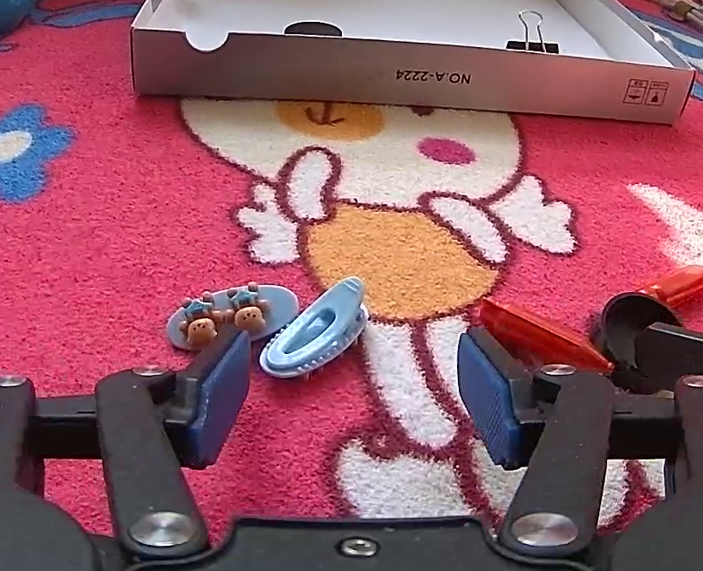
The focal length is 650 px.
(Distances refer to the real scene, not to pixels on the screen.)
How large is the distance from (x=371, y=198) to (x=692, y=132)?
0.673 feet

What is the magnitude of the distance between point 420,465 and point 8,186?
0.19 m

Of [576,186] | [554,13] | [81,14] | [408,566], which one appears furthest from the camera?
[554,13]

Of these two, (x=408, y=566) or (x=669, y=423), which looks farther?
(x=669, y=423)

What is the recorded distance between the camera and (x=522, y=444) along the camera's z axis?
0.328ft

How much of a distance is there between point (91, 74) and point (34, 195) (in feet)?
0.35

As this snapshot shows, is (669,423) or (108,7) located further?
(108,7)

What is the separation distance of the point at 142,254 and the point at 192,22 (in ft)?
0.71

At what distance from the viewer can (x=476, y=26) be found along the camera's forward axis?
0.41 metres

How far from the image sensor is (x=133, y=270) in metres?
0.21

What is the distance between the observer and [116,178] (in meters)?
0.25

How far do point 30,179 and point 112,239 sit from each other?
0.06m

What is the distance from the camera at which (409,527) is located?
2.61 inches

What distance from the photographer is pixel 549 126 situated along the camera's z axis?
0.31m

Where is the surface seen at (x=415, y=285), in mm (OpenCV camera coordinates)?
(21, 0, 218)

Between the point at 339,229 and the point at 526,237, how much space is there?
7.1cm

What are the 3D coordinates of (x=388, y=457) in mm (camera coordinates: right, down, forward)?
(9, 45, 166)

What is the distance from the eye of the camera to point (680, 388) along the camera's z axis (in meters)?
0.10

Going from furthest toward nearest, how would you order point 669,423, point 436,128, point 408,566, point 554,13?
point 554,13
point 436,128
point 669,423
point 408,566

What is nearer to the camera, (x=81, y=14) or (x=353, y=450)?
(x=353, y=450)

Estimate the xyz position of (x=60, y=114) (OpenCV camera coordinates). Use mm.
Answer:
(-139, -78, 281)

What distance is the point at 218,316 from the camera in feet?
0.61

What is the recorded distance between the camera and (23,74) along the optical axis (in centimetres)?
30.5
